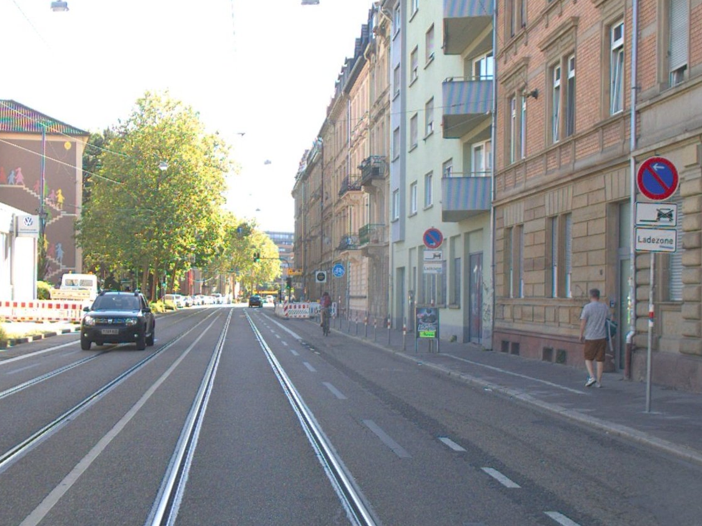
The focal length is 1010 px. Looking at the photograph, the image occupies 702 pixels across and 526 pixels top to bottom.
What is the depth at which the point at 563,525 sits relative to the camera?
713cm

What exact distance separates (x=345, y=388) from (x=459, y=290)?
19117mm

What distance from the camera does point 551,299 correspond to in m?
25.0

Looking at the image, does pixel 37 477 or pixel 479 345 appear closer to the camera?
pixel 37 477

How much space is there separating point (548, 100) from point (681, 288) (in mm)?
8386

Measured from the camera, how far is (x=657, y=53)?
63.0 ft

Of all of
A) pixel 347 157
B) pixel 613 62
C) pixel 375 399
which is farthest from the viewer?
pixel 347 157

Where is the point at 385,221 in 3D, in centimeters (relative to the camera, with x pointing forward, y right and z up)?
(5207, 175, 199)

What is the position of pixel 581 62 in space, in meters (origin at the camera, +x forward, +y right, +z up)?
(23.33, 5.14, 4.29)

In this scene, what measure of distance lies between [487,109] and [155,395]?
59.2ft

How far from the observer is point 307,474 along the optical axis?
8.77 m

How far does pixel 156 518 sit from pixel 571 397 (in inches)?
421

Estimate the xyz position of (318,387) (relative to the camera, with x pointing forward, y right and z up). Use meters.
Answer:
(17.31, -0.56, -2.05)

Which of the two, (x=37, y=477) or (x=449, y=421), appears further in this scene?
(x=449, y=421)

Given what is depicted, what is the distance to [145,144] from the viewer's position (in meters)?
76.0

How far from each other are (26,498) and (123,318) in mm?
21304

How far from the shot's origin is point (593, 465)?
992cm

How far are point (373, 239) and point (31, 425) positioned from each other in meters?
46.4

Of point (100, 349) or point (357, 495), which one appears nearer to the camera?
point (357, 495)

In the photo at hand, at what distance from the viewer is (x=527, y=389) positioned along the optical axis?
57.9ft

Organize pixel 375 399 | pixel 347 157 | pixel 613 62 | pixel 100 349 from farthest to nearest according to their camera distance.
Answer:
pixel 347 157 → pixel 100 349 → pixel 613 62 → pixel 375 399

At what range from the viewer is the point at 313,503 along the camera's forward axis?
759 cm

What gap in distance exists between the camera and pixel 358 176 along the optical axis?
6493 centimetres
